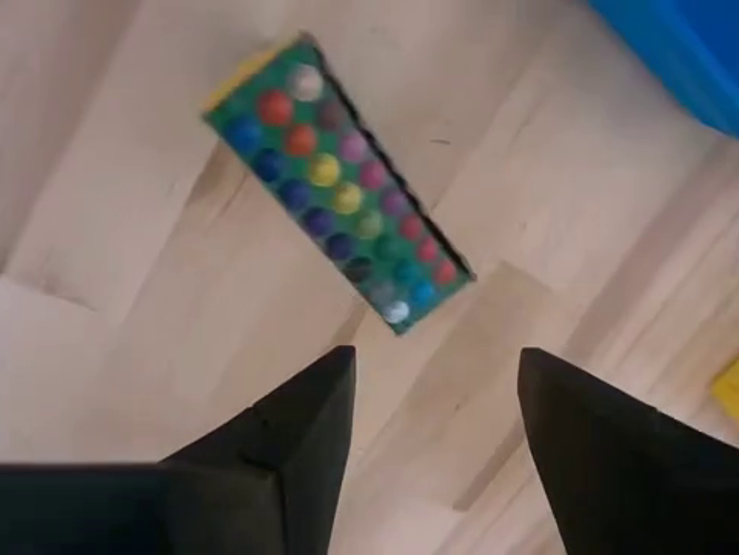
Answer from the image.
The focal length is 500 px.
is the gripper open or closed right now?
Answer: it's open, with a wide gap between the two black fingers.
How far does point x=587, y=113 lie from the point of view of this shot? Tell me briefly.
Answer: Point x=587, y=113 sits about 22.1 centimetres away.
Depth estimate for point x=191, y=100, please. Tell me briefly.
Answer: Approximately 18.6 centimetres.
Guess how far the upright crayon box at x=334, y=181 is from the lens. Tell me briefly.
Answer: About 11.0 centimetres.
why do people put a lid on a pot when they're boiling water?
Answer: the lid traps heat and steam, so the water boils faster.
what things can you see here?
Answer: green box with colorful round tips, blue plastic thing, yellow thing, wooden surface, black gripper fingers
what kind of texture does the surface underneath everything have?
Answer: pale wood grain in joined planks
